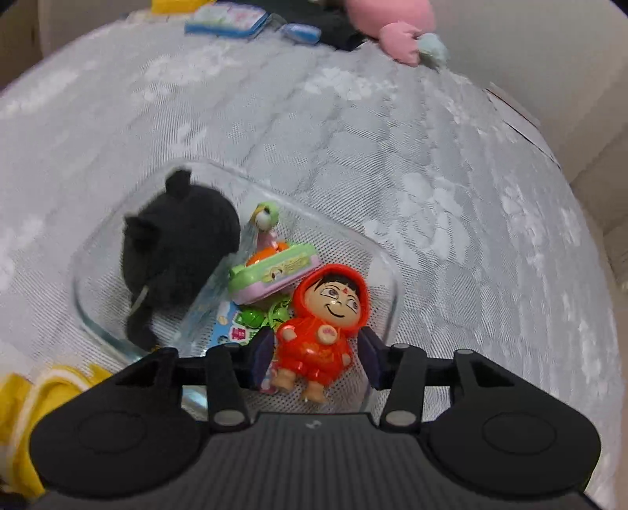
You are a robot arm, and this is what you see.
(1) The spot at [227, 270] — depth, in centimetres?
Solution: Roughly 17.7 centimetres from the viewpoint.
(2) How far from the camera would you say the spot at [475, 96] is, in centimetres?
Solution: The spot at [475, 96] sits about 68.6 centimetres away.
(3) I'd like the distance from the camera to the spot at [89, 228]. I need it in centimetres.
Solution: Around 18.9 centimetres.
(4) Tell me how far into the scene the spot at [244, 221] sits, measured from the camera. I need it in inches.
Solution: It's roughly 9.2 inches from the lens.
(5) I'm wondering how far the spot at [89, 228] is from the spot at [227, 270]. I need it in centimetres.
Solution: It's about 13.8 centimetres.
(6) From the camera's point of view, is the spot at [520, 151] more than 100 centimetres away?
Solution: no
